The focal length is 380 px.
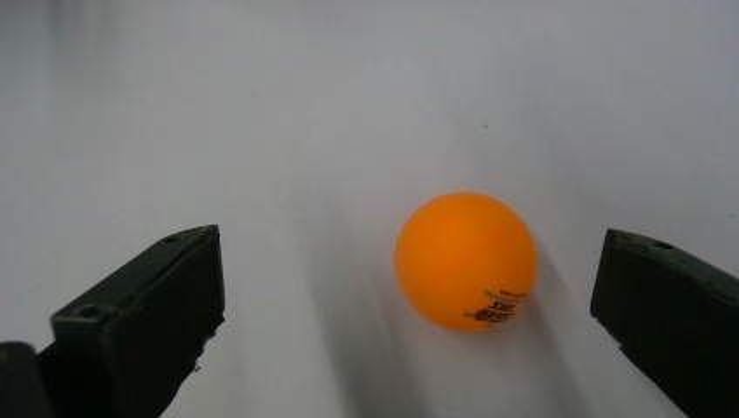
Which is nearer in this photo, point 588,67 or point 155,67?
point 588,67

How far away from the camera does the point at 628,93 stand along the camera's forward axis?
149mm

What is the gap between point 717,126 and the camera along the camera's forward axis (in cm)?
13.9

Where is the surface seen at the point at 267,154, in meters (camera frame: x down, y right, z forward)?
(-0.023, -0.043, 0.163)

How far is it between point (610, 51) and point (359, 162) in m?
0.12

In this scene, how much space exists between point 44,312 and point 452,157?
0.17 meters

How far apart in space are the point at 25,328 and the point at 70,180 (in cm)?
6.5

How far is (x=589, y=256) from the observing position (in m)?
0.13

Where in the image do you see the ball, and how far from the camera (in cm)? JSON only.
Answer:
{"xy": [466, 260], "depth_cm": 9.6}

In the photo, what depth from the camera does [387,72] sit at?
6.68 inches

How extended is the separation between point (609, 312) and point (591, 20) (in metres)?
0.14

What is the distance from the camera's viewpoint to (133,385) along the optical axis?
0.181 ft

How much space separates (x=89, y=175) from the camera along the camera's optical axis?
0.17 meters

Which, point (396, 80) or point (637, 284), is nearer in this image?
point (637, 284)

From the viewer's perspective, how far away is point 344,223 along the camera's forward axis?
14.5 centimetres

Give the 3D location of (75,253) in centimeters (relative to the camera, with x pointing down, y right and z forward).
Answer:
(1.9, -12.3, 15.8)

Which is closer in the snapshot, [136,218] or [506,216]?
[506,216]

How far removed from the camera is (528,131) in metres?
0.15
